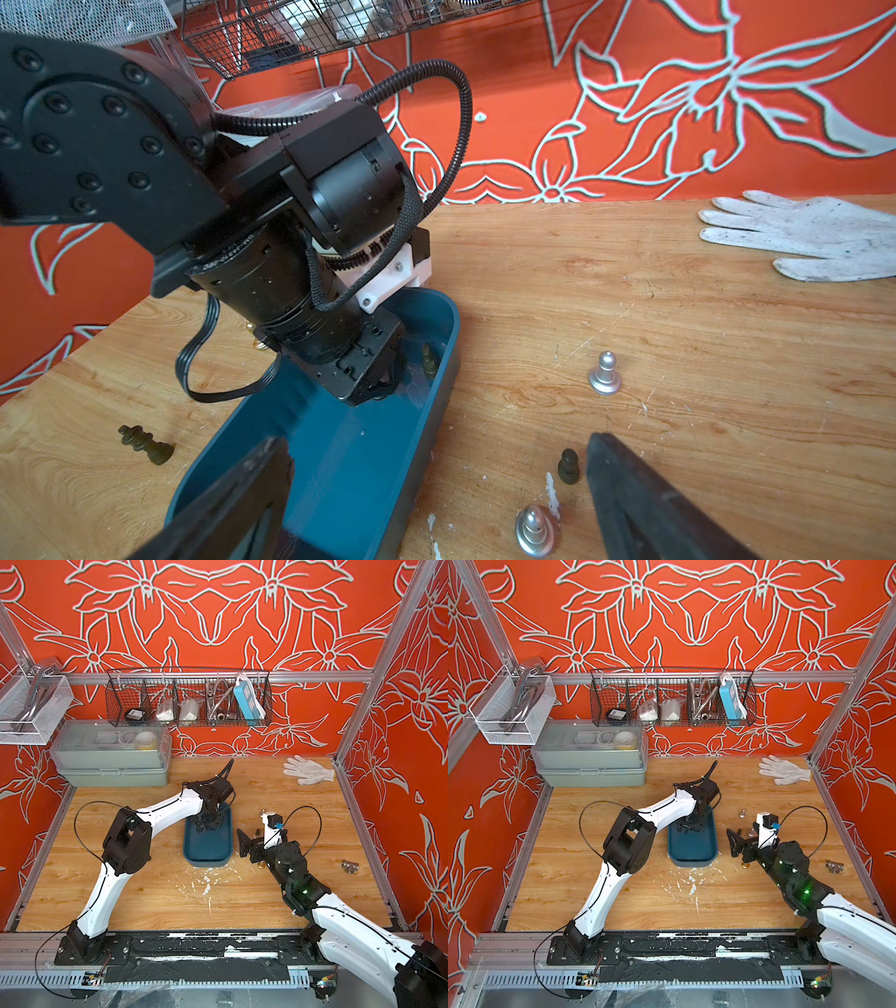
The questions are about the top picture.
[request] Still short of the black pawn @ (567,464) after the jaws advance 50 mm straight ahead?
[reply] Yes.
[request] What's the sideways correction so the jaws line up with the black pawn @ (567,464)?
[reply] 3.6 in to the right, more or less.
